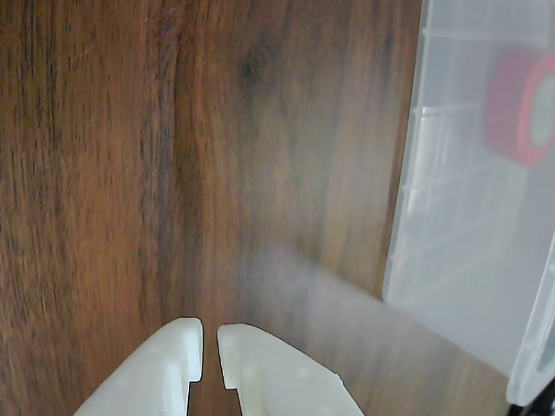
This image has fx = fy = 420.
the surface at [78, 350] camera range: 15.9 centimetres
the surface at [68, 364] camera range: 15.7 centimetres
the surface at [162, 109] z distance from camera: 15.2 centimetres
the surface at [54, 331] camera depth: 15.0 centimetres
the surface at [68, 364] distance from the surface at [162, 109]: 11.9 centimetres
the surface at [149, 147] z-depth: 15.3 centimetres
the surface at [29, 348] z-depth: 14.6 centimetres
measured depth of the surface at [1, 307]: 13.5 centimetres
